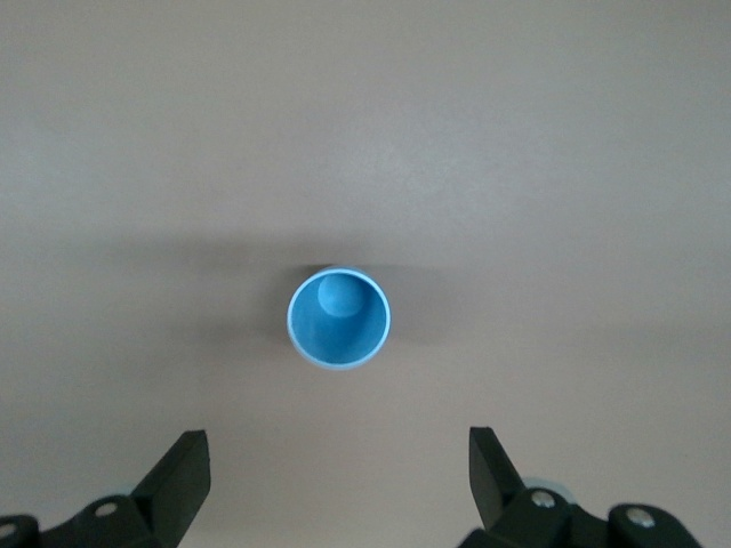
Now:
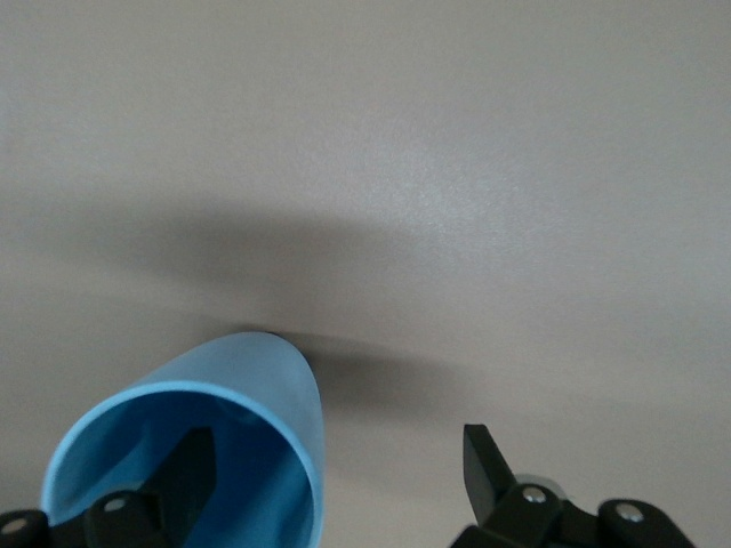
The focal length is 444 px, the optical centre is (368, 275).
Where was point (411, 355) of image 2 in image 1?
[419, 267]
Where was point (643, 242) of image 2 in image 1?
[529, 189]
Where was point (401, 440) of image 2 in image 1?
[421, 313]
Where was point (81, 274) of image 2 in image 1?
[247, 254]
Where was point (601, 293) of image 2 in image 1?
[512, 219]
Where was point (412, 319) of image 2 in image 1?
[417, 248]
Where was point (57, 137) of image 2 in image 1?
[226, 187]
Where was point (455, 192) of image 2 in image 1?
[427, 180]
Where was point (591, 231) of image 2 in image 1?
[500, 187]
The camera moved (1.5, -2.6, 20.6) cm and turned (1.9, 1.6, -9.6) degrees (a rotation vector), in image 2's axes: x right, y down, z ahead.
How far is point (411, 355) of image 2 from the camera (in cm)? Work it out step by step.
In image 1: (419, 267)
Lens distortion: small
Without the rotation = (419, 267) rotated by (-1.9, -1.6, 9.6) degrees = (406, 289)
Disparity in y = 289 - 355 = -66 px
Pixels from centre = 289 - 275 = 14 px
Depth = (focal length * move down - pixels from centre * move ahead) / disparity = (444 * (-2.6) - 14 * 20.6) / (-66) = (-1154.4 - 288.4) / (-66) = -1442.8 / (-66) = 21.9 cm
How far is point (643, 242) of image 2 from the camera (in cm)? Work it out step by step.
In image 1: (529, 189)
Lens distortion: small
Without the rotation = (529, 189) rotated by (-1.9, -1.6, 9.6) degrees = (525, 231)
Disparity in x = 525 - 643 = -118 px
Pixels from centre = 525 - 368 = 157 px
Depth = (focal length * move right - pixels from centre * move ahead) / disparity = (444 * 1.5 - 157 * 20.6) / (-118) = (666 - 3234.2) / (-118) = -2568.2 / (-118) = 21.8 cm
